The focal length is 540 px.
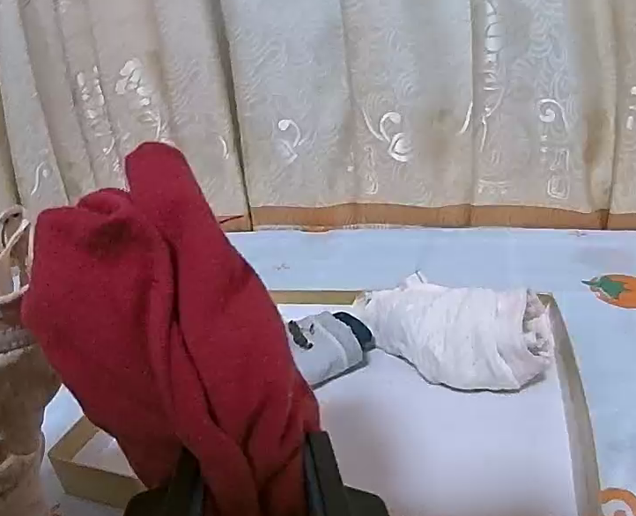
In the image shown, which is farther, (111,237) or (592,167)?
(592,167)

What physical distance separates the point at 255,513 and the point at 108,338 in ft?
0.155

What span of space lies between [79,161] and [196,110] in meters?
0.245

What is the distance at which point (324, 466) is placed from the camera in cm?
9.6

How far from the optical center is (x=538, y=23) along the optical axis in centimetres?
58.0

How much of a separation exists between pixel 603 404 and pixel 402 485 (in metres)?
0.156

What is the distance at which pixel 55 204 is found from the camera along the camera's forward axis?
34.71 inches

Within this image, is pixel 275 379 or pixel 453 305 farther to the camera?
pixel 453 305

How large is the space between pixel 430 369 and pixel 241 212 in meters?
0.511

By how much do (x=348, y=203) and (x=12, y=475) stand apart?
629 mm

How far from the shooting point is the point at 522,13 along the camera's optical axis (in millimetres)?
580

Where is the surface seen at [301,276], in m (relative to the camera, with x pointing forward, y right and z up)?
(0.608, -0.018, -0.021)

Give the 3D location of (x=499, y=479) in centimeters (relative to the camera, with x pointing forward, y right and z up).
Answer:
(27.3, 10.5, -12.0)

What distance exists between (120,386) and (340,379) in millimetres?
299

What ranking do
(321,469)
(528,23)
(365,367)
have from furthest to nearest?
(528,23) > (365,367) > (321,469)

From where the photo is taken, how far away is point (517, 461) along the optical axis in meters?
0.284

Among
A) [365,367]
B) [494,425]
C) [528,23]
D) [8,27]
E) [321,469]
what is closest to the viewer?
[321,469]

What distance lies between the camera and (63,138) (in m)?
0.822

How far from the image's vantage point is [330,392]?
0.377 m

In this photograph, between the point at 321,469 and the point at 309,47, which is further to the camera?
the point at 309,47

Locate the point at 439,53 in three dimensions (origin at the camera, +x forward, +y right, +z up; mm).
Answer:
(646, 158, 261)

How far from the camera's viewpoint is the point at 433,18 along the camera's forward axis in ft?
2.064

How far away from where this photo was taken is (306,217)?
78.0 centimetres
